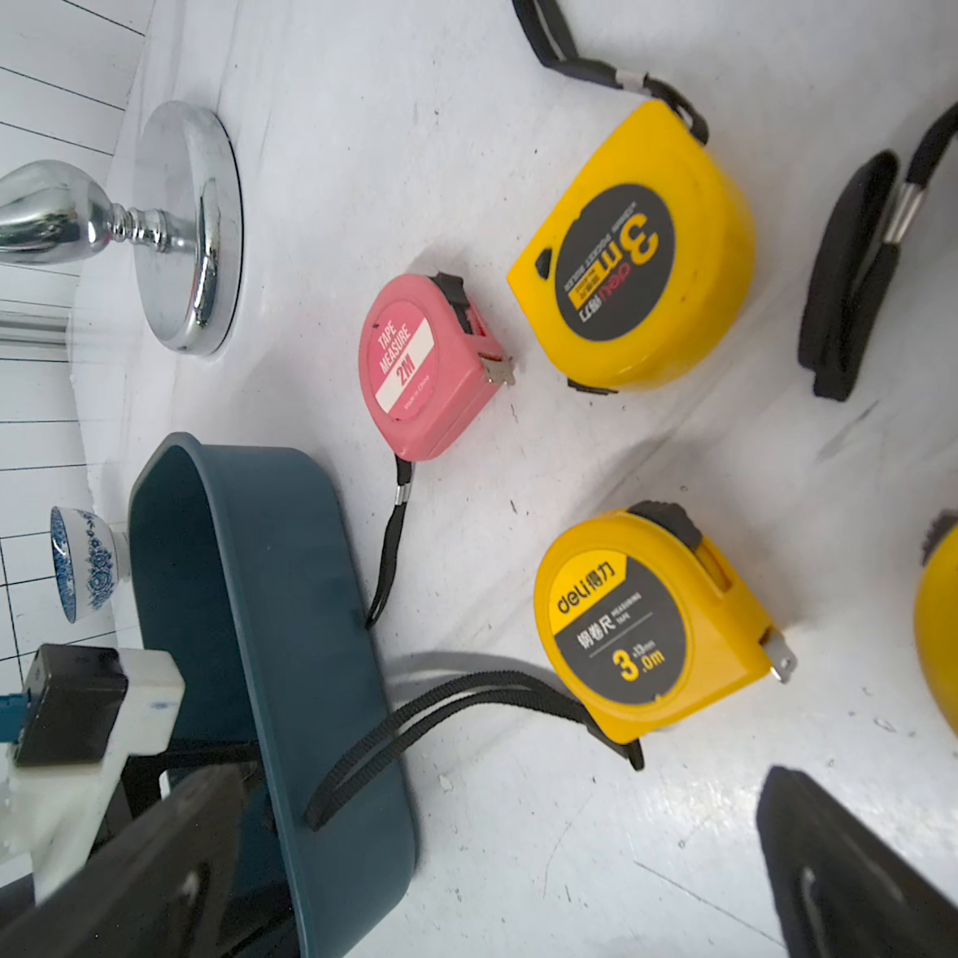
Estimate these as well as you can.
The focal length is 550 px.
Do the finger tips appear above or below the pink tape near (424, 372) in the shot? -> below
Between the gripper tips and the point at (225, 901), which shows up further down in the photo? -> the point at (225, 901)
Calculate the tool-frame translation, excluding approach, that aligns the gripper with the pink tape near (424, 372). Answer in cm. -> left by 2.9 cm, up by 3.4 cm
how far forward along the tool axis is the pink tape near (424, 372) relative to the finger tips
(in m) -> 0.132 m
